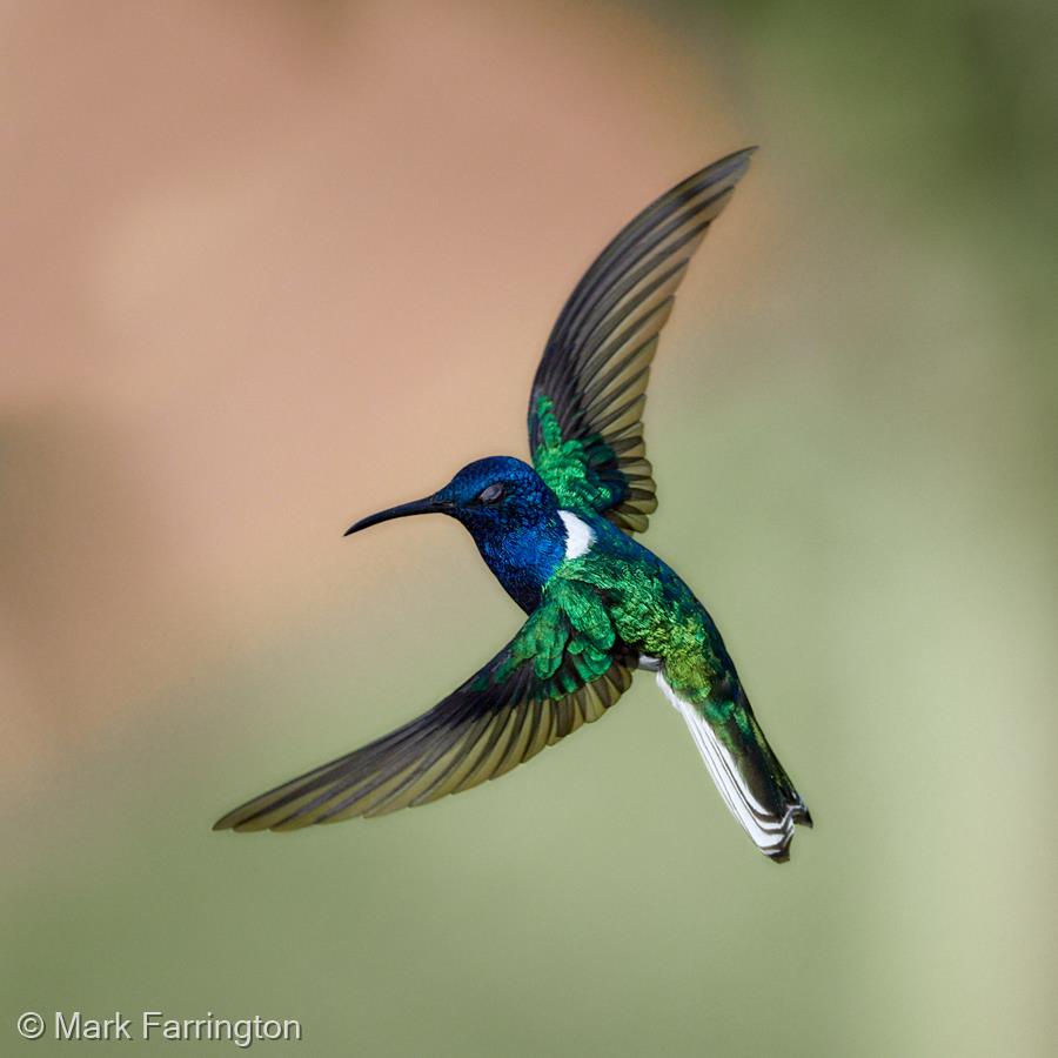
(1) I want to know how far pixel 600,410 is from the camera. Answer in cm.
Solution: 40.0 cm
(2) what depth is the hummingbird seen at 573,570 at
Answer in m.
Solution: 0.368 m
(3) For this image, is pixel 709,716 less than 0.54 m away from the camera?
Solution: yes
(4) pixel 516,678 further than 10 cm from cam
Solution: yes
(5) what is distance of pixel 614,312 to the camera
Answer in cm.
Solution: 39.8 cm
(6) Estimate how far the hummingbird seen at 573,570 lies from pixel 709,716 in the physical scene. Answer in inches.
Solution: 1.7 in
